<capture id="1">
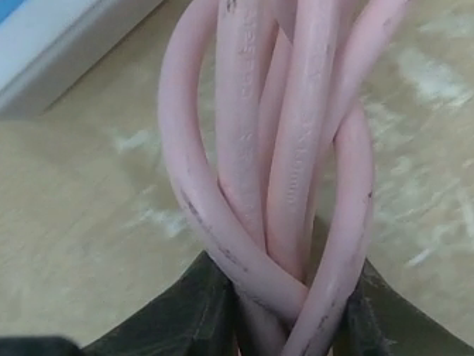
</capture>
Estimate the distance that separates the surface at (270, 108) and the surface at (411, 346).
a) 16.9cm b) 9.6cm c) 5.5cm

c

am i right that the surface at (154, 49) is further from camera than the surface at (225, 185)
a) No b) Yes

b

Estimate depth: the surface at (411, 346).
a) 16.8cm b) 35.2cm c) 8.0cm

c

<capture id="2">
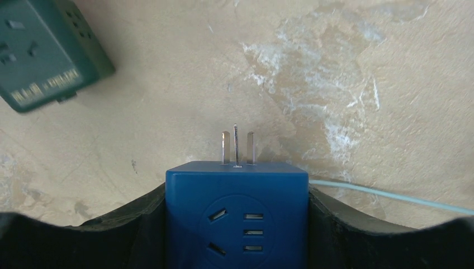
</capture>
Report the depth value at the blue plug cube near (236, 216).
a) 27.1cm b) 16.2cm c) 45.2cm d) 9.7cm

d

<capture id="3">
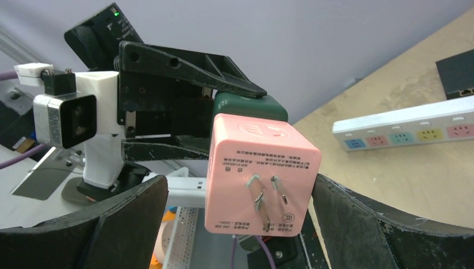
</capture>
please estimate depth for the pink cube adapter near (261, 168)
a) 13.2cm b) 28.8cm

a

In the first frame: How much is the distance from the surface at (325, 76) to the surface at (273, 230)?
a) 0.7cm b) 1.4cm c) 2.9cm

c

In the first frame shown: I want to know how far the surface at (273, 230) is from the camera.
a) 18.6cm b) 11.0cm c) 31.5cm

b

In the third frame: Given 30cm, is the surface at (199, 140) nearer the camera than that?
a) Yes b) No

a

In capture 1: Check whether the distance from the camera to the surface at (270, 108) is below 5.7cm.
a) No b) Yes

a

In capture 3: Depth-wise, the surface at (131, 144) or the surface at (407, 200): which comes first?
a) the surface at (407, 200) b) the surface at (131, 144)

b

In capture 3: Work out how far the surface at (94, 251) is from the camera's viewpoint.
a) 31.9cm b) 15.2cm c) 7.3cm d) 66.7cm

c

